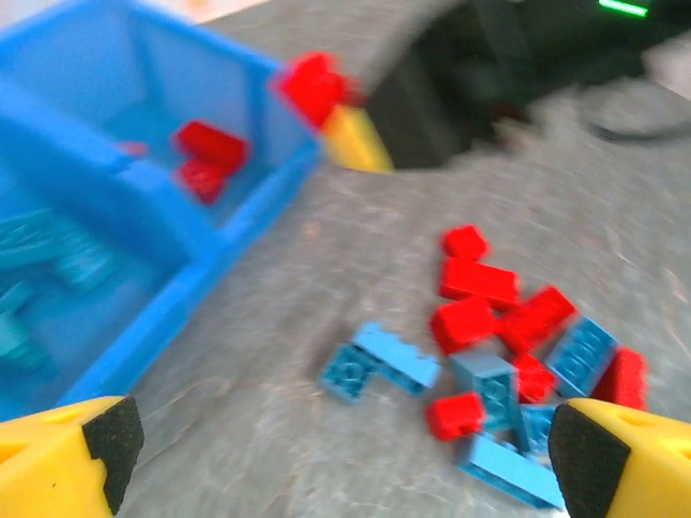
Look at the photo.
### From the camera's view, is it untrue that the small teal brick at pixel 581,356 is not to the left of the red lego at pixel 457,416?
No.

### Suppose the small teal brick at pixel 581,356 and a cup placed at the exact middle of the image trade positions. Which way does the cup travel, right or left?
Right.

